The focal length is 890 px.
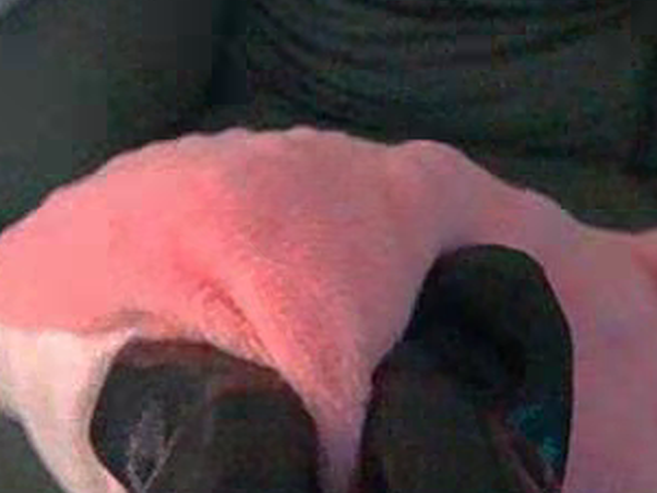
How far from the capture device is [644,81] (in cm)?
106.9

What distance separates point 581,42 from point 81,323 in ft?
3.33

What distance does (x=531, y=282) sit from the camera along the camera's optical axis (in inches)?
4.09

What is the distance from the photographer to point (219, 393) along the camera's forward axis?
7.5 centimetres

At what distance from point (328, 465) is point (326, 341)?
13mm

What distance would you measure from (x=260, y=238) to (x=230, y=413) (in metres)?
0.03

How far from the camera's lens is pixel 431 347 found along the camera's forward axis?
0.09 meters

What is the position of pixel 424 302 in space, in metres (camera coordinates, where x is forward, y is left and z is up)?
(0.101, -0.011, -0.006)

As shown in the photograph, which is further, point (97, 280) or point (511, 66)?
point (511, 66)

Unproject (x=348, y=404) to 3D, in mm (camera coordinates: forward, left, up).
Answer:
(79, -2, -14)

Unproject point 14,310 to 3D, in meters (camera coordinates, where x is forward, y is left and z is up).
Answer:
(0.127, 0.047, -0.010)

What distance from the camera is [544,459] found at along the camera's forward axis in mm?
89

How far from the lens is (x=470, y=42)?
1017 mm

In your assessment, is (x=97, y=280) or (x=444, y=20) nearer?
(x=97, y=280)

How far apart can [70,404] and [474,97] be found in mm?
963

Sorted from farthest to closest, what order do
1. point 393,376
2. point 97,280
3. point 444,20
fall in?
point 444,20
point 97,280
point 393,376

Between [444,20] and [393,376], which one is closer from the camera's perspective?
[393,376]

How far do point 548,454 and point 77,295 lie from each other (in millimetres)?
61

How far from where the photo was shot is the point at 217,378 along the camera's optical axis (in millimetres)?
79

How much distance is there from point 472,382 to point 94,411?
41 mm

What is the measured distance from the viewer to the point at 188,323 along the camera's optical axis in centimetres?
9.3

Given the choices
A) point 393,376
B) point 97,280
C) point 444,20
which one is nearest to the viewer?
point 393,376

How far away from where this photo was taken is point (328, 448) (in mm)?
76
